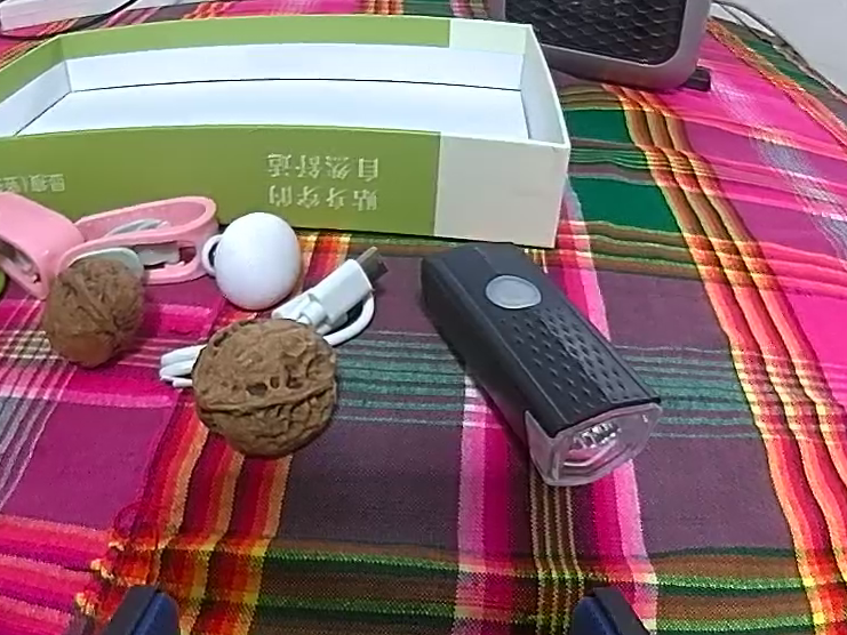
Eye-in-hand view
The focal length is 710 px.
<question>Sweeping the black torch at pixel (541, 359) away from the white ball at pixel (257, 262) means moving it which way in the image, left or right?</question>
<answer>right</answer>
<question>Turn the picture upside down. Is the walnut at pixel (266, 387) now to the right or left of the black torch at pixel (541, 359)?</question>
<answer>right</answer>
